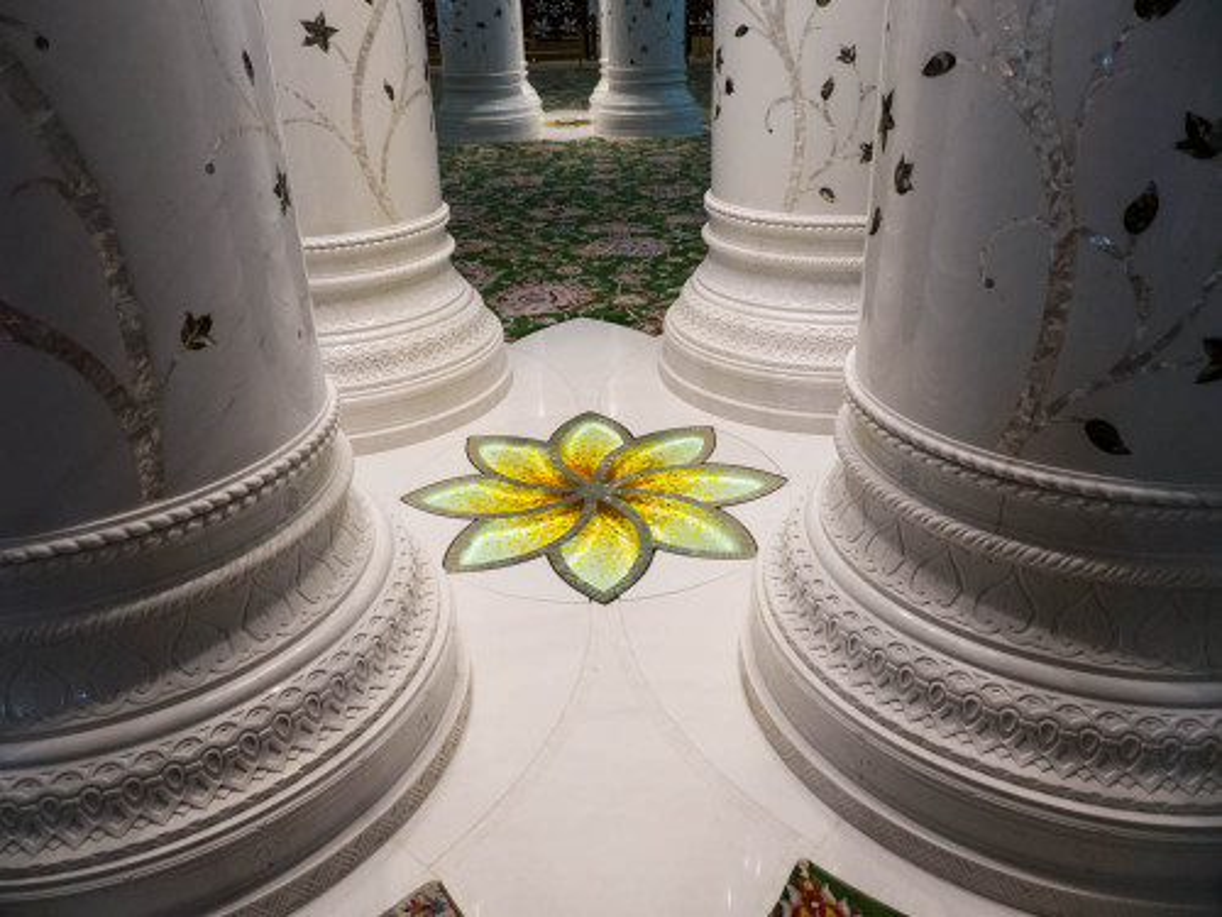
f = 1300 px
Estimate depth: the marble column base seen at 404,333. (Unit: m) Just the number.
3.34
Estimate depth: the colorful floor mosaic fragment seen at 595,502. (Unit: m) Just the number.
3.03
Estimate depth: the yellow petal inlay seen at 480,497. (Unit: m) Just the number.
3.08
